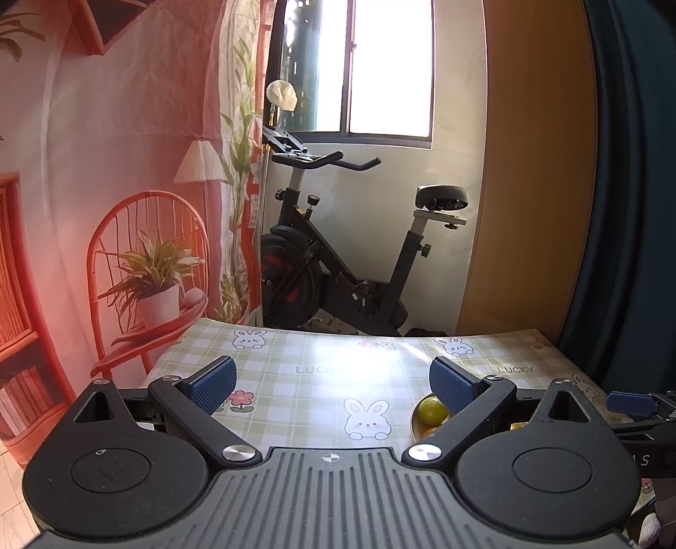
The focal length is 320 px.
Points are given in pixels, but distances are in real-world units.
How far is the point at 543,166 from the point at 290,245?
1.039 m

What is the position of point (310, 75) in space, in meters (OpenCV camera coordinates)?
(-0.120, -1.182, 1.509)

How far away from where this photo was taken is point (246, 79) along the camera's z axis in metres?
0.913

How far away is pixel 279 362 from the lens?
0.572 metres

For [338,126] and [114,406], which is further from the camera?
[338,126]

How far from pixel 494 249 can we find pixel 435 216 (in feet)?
1.241

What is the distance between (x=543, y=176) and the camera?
609mm

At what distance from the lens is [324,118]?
1.561 meters

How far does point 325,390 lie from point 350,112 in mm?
1459

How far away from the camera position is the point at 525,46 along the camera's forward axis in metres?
0.514

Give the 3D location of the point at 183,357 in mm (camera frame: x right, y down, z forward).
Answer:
(-285, 139, 553)

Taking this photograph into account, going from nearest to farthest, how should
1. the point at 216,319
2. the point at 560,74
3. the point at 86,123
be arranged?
the point at 86,123 < the point at 560,74 < the point at 216,319

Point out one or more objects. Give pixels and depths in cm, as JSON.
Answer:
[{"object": "plate", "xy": [413, 425], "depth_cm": 40.5}]

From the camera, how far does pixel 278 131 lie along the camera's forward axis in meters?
1.302

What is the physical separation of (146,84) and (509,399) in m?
0.814

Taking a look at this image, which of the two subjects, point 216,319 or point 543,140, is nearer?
point 543,140

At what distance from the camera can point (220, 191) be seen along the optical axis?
2.927 ft

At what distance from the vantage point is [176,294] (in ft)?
2.420
